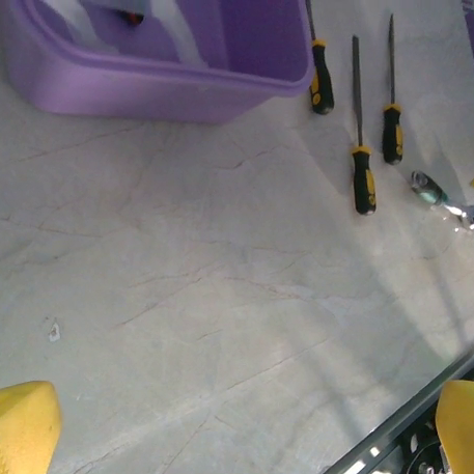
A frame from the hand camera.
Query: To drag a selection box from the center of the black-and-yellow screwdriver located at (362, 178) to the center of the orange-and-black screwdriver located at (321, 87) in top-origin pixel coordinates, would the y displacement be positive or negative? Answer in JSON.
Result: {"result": "negative"}
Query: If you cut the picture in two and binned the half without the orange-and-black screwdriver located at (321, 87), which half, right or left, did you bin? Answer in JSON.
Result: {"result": "left"}
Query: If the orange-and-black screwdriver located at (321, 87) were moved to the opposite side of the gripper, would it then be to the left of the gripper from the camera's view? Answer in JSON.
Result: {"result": "yes"}
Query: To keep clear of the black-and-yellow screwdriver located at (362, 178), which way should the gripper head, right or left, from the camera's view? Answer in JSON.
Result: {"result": "left"}
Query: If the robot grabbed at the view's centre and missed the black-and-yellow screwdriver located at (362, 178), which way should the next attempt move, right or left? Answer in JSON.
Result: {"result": "right"}
